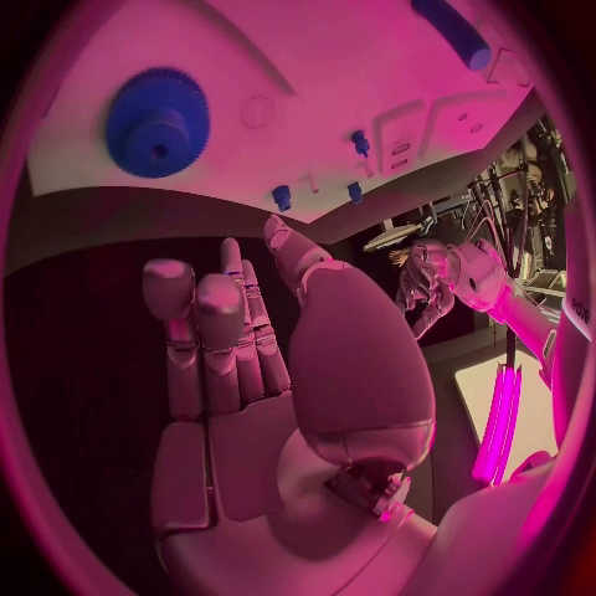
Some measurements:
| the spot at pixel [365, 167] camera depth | 7.1 inches. |
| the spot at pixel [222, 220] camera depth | 8.4 inches. |
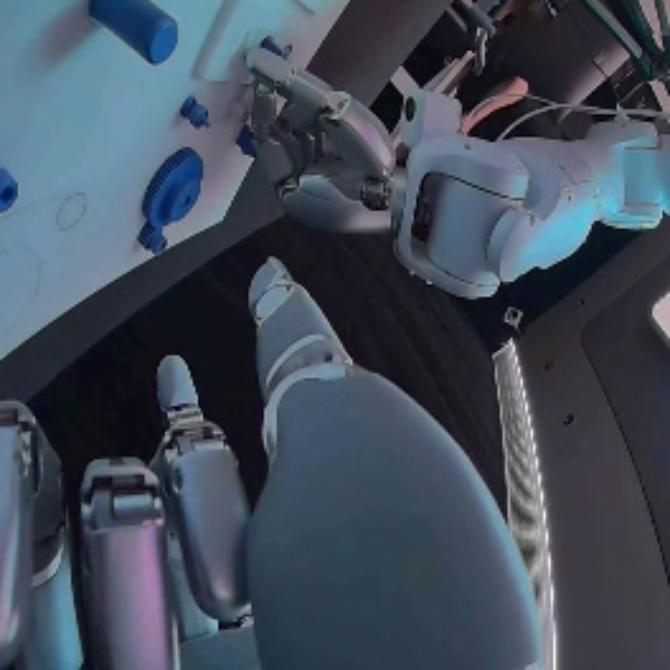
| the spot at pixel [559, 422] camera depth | 80.1 inches. |
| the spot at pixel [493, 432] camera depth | 86.6 inches. |
